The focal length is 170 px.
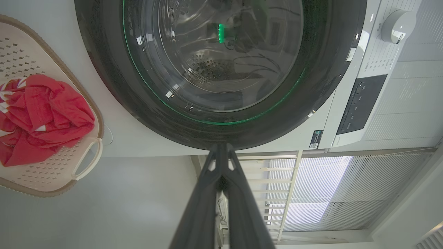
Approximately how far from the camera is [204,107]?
435mm

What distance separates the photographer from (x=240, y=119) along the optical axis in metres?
0.435

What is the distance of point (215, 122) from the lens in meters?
0.436

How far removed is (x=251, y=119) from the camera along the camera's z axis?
427 millimetres

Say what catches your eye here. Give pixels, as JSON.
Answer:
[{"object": "dark control panel", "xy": [361, 103]}, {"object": "steel drum", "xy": [204, 65]}, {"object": "knob", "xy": [398, 21]}]

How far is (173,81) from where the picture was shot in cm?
40.7

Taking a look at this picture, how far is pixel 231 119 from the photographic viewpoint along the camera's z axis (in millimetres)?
439

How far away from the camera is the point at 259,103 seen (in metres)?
0.413
